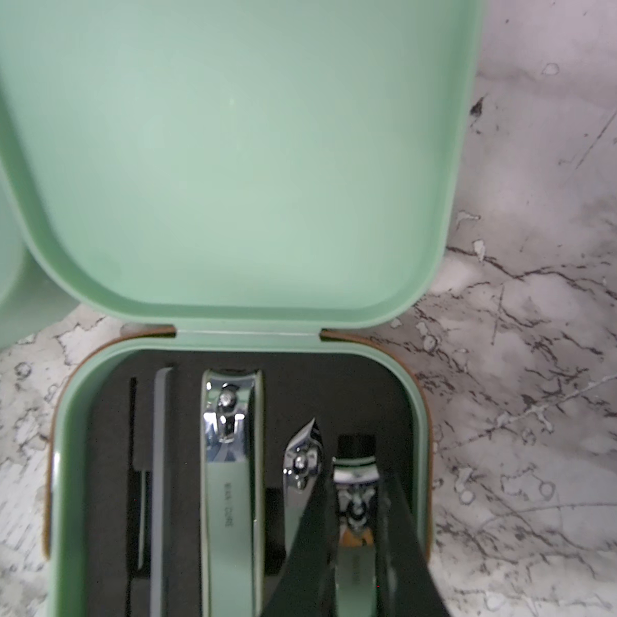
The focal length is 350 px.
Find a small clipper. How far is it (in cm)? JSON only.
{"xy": [232, 491], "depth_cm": 10.4}
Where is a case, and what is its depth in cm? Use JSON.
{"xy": [222, 148], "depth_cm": 7.3}
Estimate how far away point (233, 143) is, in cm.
7.2
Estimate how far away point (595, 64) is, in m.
0.13
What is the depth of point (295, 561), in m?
0.07
